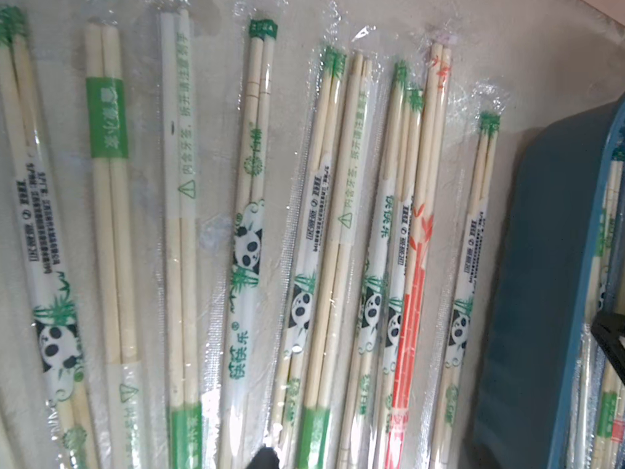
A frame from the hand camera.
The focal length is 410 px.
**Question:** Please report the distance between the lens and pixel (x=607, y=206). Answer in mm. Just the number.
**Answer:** 232

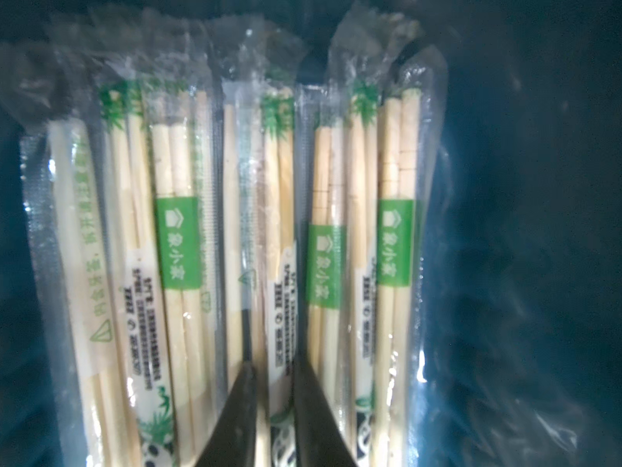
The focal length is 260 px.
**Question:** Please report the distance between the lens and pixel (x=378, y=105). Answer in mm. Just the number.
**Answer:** 85

